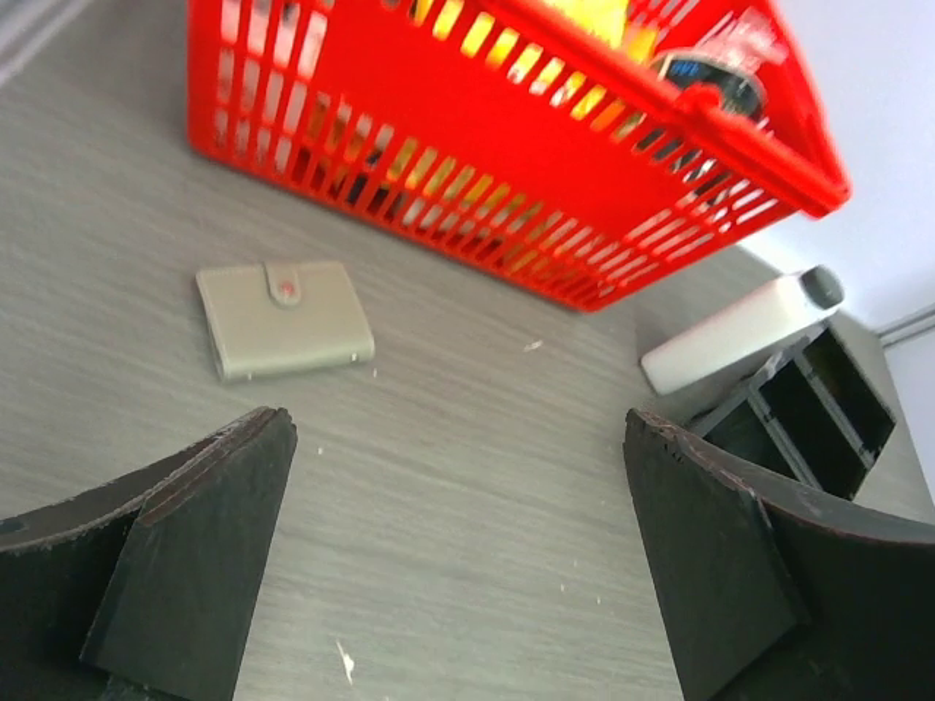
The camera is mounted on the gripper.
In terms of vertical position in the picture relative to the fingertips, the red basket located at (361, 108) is further up.
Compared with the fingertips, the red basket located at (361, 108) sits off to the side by 0.062 meters left.
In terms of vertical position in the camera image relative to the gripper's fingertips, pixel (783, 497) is further down.
